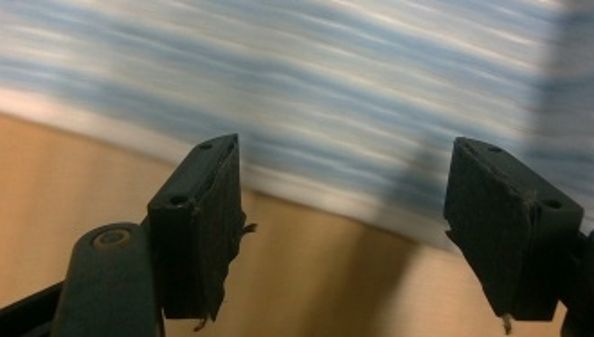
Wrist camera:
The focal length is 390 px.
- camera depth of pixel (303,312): 13 centimetres
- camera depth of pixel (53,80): 13 centimetres
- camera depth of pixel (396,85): 12 centimetres
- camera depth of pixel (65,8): 13 centimetres
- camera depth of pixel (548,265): 7 centimetres
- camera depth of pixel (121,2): 13 centimetres
